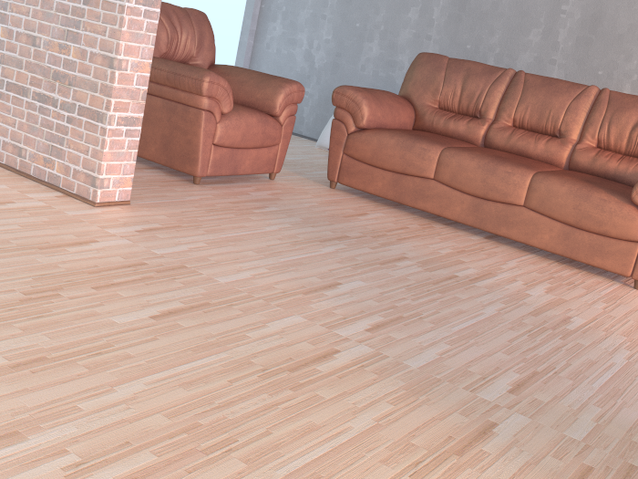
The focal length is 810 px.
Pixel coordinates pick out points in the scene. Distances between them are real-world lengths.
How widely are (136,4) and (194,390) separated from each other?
6.44ft

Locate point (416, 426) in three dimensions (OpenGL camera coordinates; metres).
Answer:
(0.26, -0.49, -2.13)

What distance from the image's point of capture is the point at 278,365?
232cm

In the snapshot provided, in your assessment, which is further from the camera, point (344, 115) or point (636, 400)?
point (344, 115)

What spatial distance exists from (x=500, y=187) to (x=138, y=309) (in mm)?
2578

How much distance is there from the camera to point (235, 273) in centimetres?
305

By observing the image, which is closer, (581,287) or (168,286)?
(168,286)

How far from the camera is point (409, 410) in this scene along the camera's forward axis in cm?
221

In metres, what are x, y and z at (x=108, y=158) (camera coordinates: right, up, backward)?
(-0.92, 0.36, -3.52)

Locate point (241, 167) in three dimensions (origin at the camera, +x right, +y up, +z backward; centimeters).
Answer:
(-45, 42, -466)

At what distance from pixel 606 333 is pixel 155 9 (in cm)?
233

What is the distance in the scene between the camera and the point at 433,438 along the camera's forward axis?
2080mm

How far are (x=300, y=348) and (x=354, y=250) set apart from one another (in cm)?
133

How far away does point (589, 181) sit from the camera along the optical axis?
4410mm

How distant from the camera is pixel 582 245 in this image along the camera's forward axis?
4.29 m

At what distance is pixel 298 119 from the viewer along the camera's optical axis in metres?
7.32

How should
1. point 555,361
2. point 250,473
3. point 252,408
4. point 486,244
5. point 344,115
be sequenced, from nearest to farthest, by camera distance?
point 250,473 < point 252,408 < point 555,361 < point 486,244 < point 344,115

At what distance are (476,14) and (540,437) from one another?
473 cm

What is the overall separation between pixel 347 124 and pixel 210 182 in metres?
0.99

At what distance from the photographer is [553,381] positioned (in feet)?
8.69

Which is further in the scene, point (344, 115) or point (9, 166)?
point (344, 115)

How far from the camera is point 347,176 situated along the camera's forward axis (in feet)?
16.6

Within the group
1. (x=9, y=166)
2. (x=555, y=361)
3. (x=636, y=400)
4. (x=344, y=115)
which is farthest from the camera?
(x=344, y=115)
